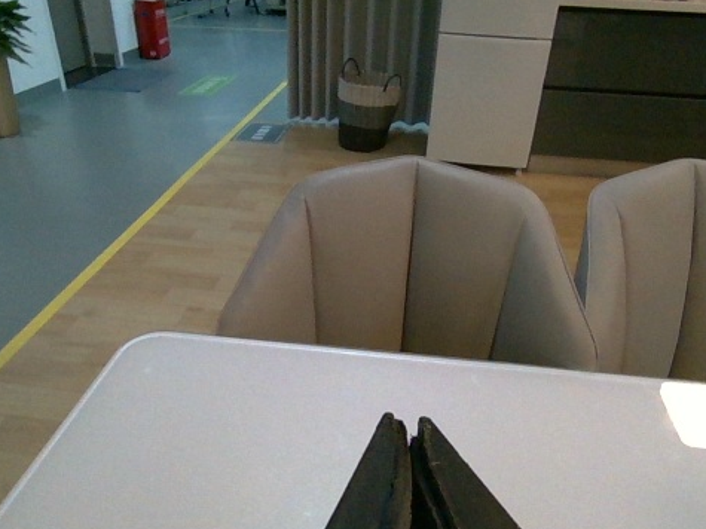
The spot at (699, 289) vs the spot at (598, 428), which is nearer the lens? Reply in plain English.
Looking at the spot at (699, 289) and the spot at (598, 428), the camera sits closer to the spot at (598, 428).
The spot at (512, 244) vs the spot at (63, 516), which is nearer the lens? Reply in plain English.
Looking at the spot at (512, 244) and the spot at (63, 516), the camera sits closer to the spot at (63, 516).
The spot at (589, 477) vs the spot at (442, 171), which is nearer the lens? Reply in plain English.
Looking at the spot at (589, 477) and the spot at (442, 171), the camera sits closer to the spot at (589, 477).
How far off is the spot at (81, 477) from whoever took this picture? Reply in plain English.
The range from the camera to the spot at (81, 477) is 21in.
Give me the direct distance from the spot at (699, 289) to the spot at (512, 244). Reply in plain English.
Taking depth into account, the spot at (699, 289) and the spot at (512, 244) are 12in apart.
